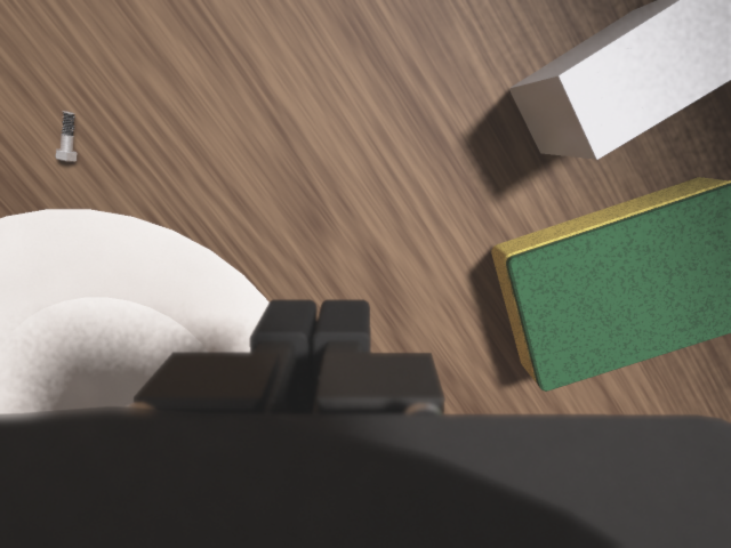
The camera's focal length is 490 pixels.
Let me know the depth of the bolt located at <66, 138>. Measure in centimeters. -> Its depth is about 21.5 centimeters.
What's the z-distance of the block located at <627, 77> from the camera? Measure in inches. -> Roughly 6.8 inches from the viewpoint.
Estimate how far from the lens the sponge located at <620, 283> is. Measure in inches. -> That's 8.8 inches.
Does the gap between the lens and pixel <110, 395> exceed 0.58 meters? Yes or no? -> No.
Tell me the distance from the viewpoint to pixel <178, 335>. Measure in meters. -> Its depth is about 0.246 meters.
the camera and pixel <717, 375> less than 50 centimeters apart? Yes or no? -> Yes.
